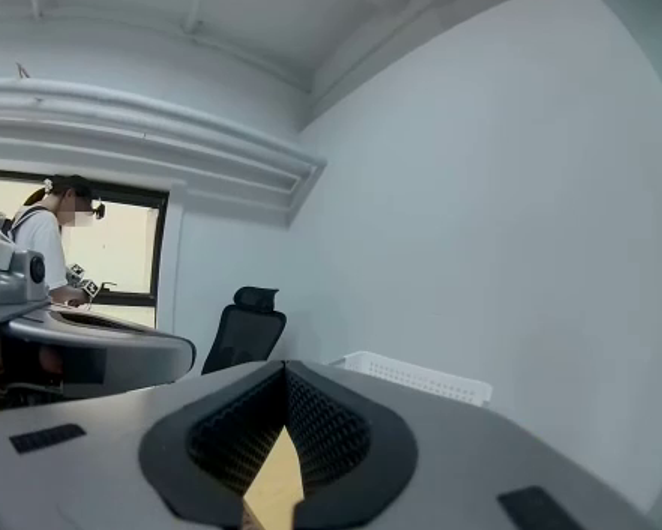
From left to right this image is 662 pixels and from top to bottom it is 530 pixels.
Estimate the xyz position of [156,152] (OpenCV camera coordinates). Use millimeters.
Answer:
(-1224, -804, 1206)

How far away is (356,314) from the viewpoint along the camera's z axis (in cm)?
137.6

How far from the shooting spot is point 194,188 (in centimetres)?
143.9

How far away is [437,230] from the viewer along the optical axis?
41.18 inches

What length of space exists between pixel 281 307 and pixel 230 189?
3.590 feet

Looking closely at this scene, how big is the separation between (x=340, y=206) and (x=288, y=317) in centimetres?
101.0

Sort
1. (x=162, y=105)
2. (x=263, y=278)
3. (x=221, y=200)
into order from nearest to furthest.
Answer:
(x=162, y=105) < (x=221, y=200) < (x=263, y=278)

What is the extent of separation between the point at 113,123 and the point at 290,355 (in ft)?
6.97

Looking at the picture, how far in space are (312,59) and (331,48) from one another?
0.22 metres

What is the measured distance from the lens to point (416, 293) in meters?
1.11

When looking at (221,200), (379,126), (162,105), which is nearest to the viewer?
(162,105)

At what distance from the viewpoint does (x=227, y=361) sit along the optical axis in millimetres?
1273

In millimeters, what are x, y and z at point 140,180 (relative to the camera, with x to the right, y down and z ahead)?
(-1338, -589, 1195)

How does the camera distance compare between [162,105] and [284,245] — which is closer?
[162,105]

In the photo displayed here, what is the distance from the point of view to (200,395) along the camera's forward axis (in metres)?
0.07

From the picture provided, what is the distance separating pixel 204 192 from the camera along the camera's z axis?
4.909 ft

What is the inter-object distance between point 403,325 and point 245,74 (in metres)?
2.38

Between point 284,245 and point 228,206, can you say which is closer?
point 228,206

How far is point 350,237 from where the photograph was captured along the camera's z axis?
1.45m

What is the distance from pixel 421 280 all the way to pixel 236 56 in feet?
7.91

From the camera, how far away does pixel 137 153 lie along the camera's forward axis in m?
1.12

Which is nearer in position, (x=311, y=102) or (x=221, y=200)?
(x=221, y=200)

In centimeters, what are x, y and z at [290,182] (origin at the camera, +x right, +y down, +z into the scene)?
(-35.8, -75.7, 196.5)
